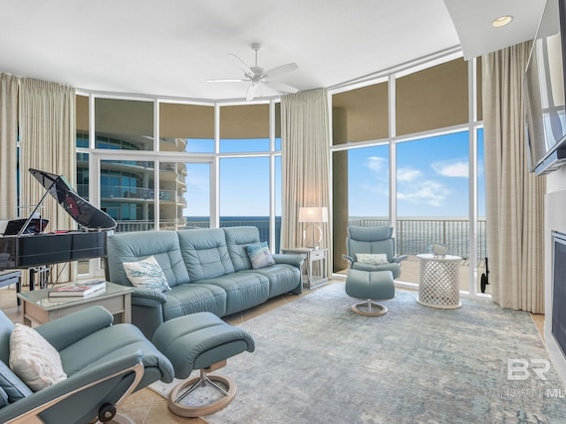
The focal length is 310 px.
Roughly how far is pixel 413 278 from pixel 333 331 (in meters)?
2.69

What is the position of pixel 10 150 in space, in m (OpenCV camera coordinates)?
(-3.99, -0.90, 4.66)

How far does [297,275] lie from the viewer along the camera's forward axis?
4.18 m

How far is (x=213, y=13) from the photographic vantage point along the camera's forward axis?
125 inches

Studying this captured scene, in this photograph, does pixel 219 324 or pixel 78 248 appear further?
pixel 78 248

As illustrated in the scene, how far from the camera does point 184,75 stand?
473 centimetres

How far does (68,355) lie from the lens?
5.34 ft

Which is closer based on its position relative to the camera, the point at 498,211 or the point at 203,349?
the point at 203,349

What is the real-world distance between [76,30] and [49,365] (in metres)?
3.69

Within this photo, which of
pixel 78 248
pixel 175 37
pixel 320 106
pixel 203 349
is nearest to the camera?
pixel 203 349

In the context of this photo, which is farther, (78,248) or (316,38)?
(316,38)

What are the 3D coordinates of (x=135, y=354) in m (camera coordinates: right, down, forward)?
(-0.59, 0.57, 1.25)

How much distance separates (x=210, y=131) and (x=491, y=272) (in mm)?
5013

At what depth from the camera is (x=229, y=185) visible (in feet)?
19.9

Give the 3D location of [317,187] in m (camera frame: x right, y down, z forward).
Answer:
(0.58, -0.41, 5.26)

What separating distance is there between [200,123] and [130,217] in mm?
2159

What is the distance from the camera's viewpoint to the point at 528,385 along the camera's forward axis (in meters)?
2.00

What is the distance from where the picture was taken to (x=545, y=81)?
1.85m

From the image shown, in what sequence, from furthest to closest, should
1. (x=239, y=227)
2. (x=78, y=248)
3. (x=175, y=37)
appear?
(x=239, y=227) → (x=175, y=37) → (x=78, y=248)

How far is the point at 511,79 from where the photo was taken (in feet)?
11.3

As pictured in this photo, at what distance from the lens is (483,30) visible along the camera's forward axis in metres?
3.03

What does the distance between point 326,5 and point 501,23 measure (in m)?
1.66

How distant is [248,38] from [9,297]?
4.70 m
